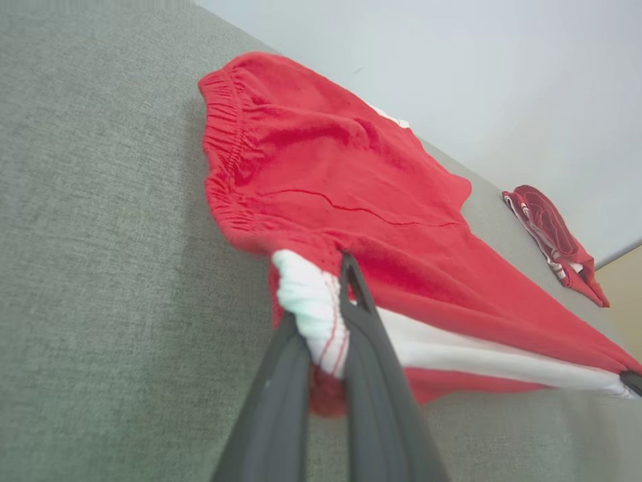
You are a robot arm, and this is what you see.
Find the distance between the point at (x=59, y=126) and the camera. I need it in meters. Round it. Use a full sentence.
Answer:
The point at (x=59, y=126) appears at a camera distance of 0.15 meters.
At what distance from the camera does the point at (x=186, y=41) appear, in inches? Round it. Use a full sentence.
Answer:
From the lens, the point at (x=186, y=41) is about 10 inches away.
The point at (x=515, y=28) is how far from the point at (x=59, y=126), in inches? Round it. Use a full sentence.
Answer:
In the real scene, the point at (x=59, y=126) and the point at (x=515, y=28) are separated by 28 inches, point to point.
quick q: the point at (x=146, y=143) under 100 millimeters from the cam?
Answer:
nope
